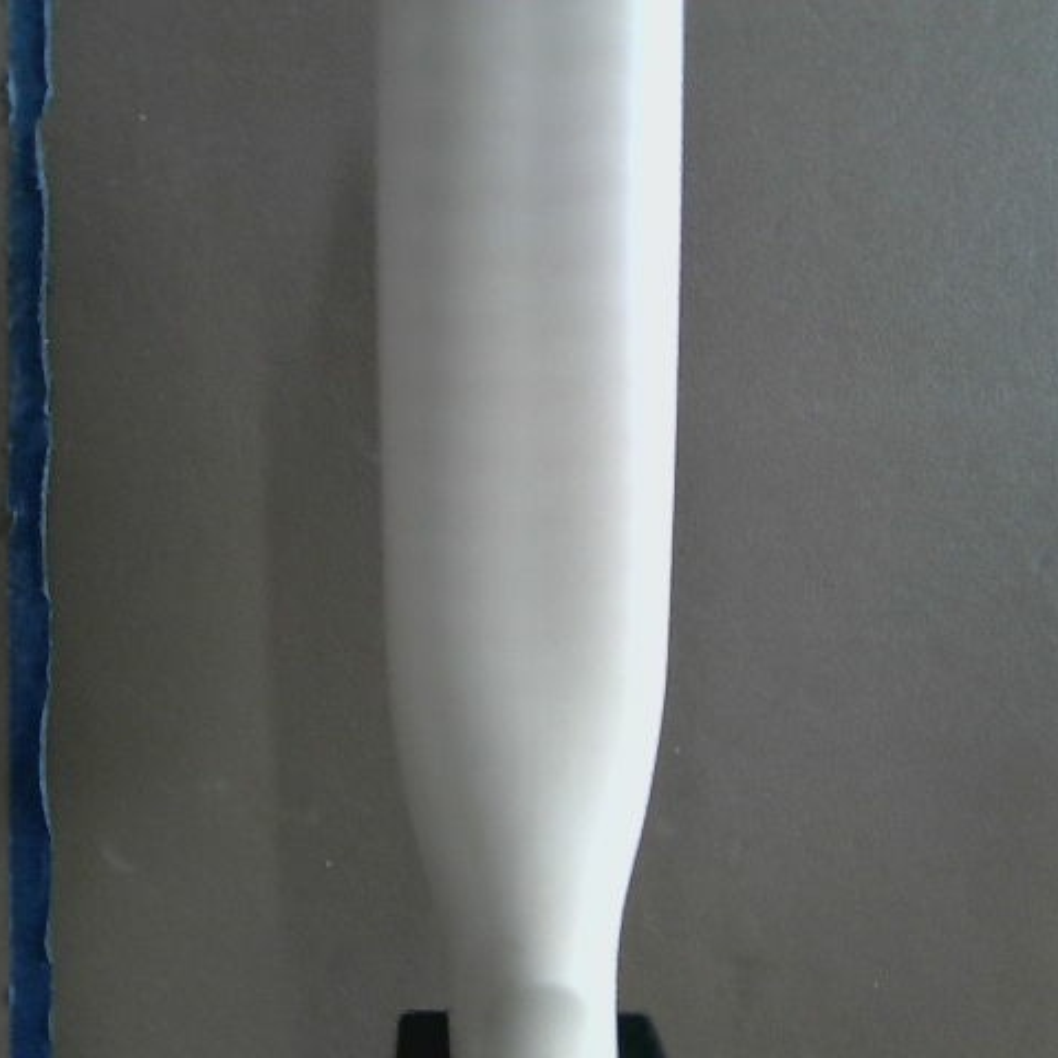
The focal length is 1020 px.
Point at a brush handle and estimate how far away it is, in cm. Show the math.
Pixel: (527, 111)
Opposite edges: (383, 526), (667, 530)
Size in pixels = sqrt((667 - 383)^2 + (530 - 526)^2) = 284 px
True size ≈ 3.7 cm
Distance = focal length * true size / size in pixels = 1020 * 3.7 / 284 = 13.3 cm
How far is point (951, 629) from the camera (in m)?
0.23
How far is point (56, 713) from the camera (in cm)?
23.3
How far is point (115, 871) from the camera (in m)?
0.24
